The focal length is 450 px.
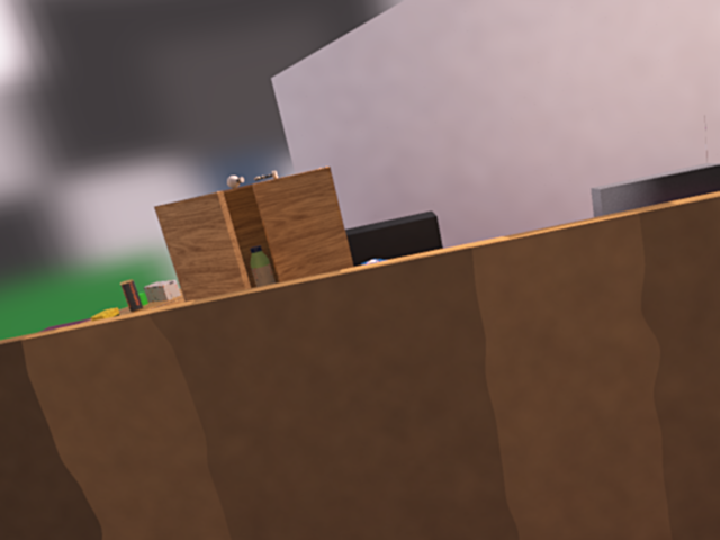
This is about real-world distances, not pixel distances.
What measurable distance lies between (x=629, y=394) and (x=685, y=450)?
4.06 inches

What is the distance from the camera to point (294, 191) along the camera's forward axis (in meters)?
1.083

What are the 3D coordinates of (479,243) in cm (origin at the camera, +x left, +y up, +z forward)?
(-13.0, 2.9, 49.2)

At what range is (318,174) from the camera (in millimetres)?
1108

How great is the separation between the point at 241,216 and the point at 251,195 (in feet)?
0.215

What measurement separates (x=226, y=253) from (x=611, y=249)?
66.2 centimetres

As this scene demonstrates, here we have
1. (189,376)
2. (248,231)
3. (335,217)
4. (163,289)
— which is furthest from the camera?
(163,289)

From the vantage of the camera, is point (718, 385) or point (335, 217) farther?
point (335, 217)

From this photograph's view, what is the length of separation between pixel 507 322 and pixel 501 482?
0.681 ft

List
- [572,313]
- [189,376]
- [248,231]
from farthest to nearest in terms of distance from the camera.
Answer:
1. [248,231]
2. [189,376]
3. [572,313]

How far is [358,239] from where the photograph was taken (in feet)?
9.633

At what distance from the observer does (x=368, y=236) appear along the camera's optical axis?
2929 millimetres

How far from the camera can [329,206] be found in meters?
1.129

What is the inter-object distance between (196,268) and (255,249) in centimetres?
26.1

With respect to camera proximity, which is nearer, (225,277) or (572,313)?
(572,313)

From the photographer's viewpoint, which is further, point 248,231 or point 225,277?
point 248,231

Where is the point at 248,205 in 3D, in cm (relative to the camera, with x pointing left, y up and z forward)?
(30.8, 17.8, 124.7)

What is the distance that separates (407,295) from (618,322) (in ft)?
0.763

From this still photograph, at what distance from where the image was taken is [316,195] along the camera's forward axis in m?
1.111

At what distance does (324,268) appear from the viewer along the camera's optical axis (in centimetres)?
114.1

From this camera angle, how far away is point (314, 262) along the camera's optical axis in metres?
1.127

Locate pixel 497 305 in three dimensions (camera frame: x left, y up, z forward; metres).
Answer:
(-0.152, -0.039, 0.499)

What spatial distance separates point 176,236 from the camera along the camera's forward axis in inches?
37.37
